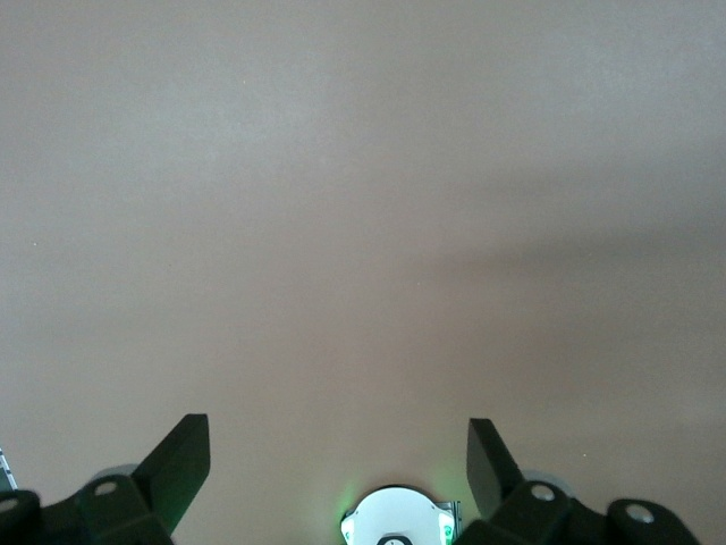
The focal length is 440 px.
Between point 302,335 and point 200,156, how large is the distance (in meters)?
0.284

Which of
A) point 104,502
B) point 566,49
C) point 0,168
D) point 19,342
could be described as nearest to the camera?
point 104,502

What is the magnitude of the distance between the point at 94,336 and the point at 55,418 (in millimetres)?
172

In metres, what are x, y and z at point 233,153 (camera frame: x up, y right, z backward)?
(0.163, -0.176, -0.578)

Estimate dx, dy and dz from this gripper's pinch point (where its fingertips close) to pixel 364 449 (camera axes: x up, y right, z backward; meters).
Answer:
(-0.210, 0.007, -0.532)

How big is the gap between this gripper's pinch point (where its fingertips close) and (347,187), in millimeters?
457

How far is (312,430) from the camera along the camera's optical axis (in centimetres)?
69.1

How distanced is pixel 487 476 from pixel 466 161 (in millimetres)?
498

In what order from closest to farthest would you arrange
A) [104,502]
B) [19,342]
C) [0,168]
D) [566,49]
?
[104,502] → [566,49] → [0,168] → [19,342]

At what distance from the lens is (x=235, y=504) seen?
2.422ft

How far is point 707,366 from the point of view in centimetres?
63.2

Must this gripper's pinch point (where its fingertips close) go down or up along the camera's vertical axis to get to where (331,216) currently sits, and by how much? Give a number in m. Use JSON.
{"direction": "up", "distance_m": 0.145}

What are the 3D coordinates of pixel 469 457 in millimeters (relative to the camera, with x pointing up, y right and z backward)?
(-60, 34, -147)

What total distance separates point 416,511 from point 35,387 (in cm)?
63.6

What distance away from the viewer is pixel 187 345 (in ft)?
2.161

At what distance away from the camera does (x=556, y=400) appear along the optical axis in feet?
2.159

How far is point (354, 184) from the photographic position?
58.2cm

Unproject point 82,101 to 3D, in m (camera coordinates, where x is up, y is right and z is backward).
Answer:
(0.229, -0.370, -0.567)

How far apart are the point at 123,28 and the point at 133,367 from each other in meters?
0.469

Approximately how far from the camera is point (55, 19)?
0.541 m

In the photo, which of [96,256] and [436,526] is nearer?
[96,256]

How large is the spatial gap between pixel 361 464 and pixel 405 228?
0.388m

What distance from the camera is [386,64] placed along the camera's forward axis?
53.9 centimetres

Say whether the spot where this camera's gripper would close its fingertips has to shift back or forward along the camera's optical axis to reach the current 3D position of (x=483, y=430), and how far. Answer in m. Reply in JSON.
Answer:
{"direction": "back", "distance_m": 0.027}

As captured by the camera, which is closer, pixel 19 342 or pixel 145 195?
pixel 145 195

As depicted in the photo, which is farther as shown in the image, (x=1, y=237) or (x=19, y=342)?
(x=19, y=342)

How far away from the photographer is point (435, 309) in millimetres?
626
